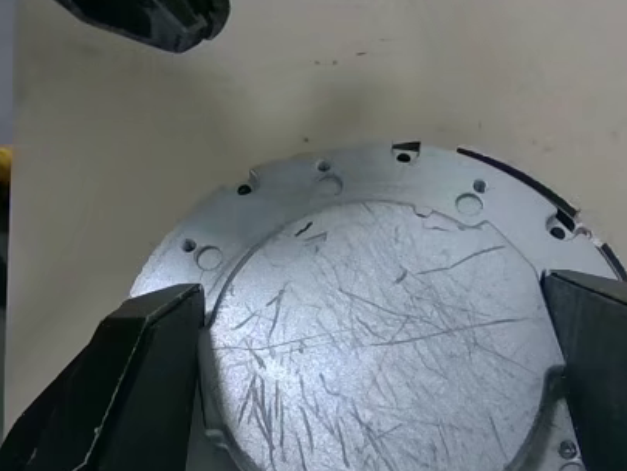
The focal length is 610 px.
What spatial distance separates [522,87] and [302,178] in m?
0.086

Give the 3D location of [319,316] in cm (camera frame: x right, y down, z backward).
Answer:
(0.1, 1.3, -10.1)

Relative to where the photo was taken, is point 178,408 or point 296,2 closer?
point 178,408

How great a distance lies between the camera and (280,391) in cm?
9.5

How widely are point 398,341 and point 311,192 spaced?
32 millimetres

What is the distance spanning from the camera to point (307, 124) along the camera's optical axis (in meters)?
0.169

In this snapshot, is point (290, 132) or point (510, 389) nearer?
point (510, 389)

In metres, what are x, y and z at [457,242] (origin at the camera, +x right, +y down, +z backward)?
(0.025, 0.001, -0.106)

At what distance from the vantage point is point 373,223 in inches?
4.24

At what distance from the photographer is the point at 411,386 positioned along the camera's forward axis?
95 mm

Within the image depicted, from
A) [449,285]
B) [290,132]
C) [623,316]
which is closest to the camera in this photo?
[623,316]

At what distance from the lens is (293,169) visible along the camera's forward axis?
0.115 m

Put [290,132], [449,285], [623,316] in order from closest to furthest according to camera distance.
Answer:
[623,316] < [449,285] < [290,132]

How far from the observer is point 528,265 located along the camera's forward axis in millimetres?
104

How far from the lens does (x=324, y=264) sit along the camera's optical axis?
10.5 centimetres

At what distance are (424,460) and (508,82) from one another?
4.59 inches

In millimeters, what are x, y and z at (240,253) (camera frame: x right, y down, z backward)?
(-13, 3, -108)

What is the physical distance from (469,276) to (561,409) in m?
0.025

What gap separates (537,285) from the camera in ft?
0.335

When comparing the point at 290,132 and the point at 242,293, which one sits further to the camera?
the point at 290,132

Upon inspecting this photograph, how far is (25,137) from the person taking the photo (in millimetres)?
175
